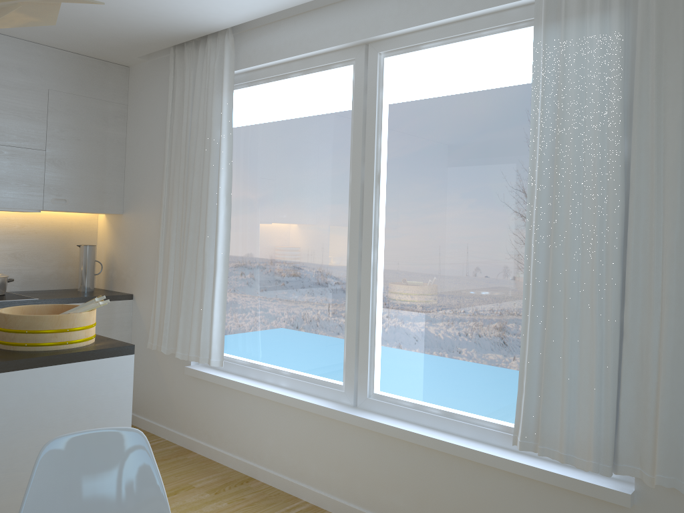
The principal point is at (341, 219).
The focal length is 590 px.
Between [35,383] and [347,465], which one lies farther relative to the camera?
[347,465]

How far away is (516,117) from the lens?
8.56 feet

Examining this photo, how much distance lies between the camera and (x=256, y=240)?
3.69m

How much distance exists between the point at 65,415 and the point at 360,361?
55.5 inches

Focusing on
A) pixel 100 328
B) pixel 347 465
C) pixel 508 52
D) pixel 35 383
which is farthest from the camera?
pixel 100 328

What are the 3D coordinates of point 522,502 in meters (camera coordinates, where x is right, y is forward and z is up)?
(0.74, 2.42, -1.16)

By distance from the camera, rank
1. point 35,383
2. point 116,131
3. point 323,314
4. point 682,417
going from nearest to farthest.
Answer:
point 682,417 < point 35,383 < point 323,314 < point 116,131

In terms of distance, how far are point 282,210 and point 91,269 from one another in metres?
1.90

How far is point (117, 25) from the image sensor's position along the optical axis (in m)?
3.69

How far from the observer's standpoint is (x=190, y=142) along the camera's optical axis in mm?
3889

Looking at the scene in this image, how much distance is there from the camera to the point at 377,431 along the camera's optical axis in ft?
9.35

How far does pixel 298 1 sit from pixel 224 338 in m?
2.03

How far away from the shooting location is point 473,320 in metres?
2.70

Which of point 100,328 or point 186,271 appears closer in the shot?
point 186,271

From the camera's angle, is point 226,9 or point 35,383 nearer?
point 35,383

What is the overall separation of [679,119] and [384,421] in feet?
5.99

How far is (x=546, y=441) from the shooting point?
224 centimetres

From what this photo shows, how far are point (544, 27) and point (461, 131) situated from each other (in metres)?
0.60

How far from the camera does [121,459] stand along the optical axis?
1.58 metres

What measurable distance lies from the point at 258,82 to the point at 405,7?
1176 mm

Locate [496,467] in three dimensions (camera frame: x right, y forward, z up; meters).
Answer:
(0.64, 2.45, -1.03)

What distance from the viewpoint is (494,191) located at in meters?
2.66

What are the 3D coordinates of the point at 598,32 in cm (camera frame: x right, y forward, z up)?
(97, 222, 70)
